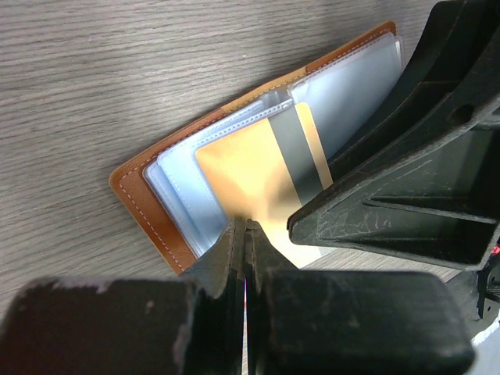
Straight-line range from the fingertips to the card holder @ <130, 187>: 0.055 meters.
